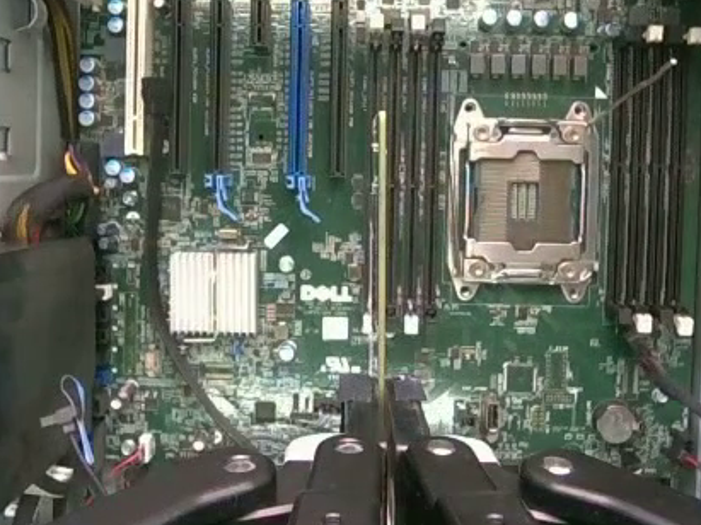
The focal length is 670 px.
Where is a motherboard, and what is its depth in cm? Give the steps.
Position in the image: (428, 161)
Edge pixels: (104, 162), (695, 181)
Size in the image = sqrt((695 - 104)^2 + (181 - 162)^2) = 591 px
Real size: about 30.4 cm
Depth = focal length * real size / size in the image = 670 * 30.4 / 591 = 34.5 cm
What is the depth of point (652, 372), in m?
0.317
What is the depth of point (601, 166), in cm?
34.5
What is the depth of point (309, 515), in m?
0.087
